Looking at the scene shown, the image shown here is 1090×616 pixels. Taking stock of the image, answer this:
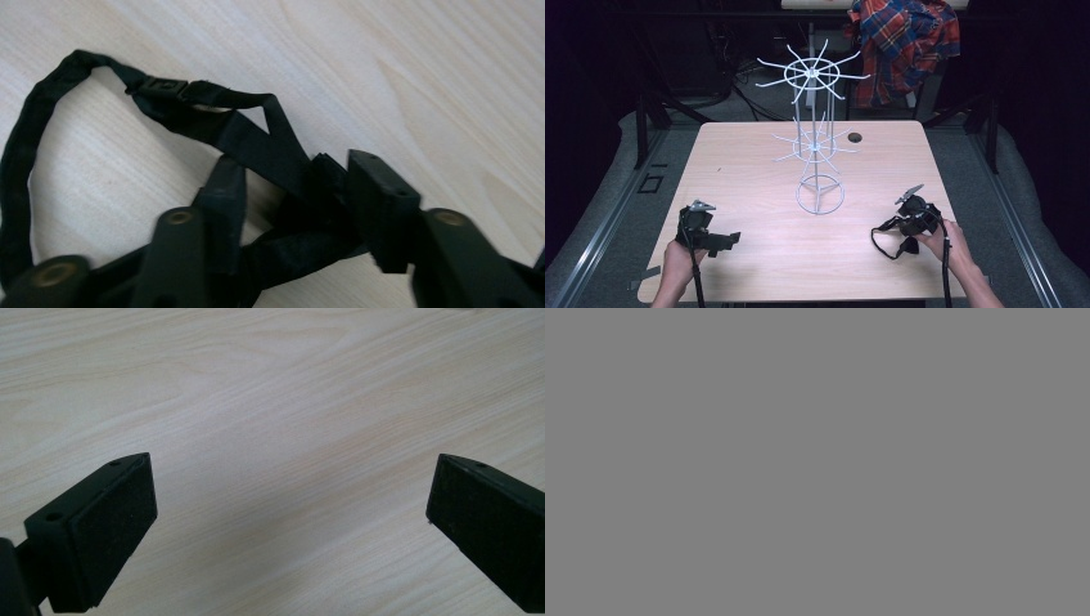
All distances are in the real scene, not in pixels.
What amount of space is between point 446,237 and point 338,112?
0.088 metres

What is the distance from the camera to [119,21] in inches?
4.76

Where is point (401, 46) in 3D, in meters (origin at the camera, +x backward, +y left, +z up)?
(-0.149, -0.069, 0.057)

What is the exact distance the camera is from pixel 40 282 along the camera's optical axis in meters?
0.052

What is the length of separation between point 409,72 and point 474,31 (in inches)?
2.03

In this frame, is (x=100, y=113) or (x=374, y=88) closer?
(x=100, y=113)

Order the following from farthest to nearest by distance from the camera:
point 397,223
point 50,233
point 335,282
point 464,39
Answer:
point 464,39
point 335,282
point 50,233
point 397,223

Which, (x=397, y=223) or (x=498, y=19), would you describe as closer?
(x=397, y=223)

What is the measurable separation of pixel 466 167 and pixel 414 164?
3.3 cm

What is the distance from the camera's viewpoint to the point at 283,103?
0.134 m

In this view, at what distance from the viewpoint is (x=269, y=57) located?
0.134 metres

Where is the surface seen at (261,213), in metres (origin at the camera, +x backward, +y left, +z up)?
(-0.122, 0.005, -0.026)

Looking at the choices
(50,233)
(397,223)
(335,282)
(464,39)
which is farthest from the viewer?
(464,39)

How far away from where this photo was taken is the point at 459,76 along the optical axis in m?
0.155

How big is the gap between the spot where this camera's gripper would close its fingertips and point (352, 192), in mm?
28

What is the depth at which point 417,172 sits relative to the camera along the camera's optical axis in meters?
0.147

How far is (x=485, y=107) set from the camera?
6.20 inches

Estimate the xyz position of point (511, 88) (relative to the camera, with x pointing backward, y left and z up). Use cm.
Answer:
(-16.2, -14.0, 3.8)

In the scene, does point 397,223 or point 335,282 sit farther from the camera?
point 335,282

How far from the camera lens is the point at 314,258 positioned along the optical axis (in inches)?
3.82

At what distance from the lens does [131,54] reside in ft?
0.398

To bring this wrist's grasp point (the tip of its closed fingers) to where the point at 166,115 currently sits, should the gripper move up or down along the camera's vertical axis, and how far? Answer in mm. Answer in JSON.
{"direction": "up", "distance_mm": 20}

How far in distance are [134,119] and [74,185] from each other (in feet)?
0.120

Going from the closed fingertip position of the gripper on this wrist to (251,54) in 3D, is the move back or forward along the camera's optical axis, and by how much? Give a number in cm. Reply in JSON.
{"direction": "forward", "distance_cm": 1.9}

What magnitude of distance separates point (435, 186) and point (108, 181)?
0.159 metres

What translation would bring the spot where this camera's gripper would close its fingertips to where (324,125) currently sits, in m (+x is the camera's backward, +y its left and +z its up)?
(-0.025, -0.017, 0.021)

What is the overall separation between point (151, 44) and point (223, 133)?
72 mm
